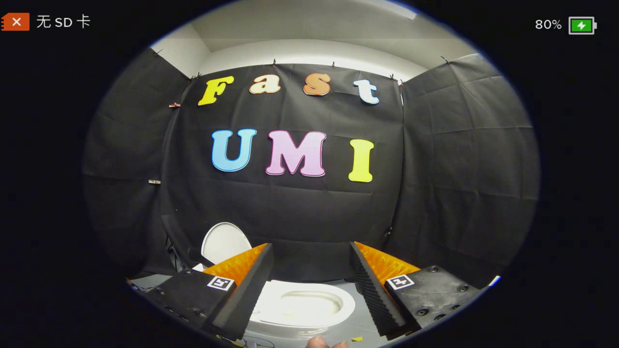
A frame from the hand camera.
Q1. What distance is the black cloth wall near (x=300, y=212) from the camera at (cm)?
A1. 90.7 cm

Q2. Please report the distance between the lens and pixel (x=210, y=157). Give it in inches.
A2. 34.0 in

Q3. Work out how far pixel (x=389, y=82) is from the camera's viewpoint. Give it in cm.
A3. 97.1 cm

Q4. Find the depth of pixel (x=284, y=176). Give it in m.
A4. 0.907 m

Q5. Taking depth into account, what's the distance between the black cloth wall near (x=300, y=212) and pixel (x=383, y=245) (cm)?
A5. 69.4 cm

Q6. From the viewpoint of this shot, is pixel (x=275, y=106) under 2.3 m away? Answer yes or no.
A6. yes

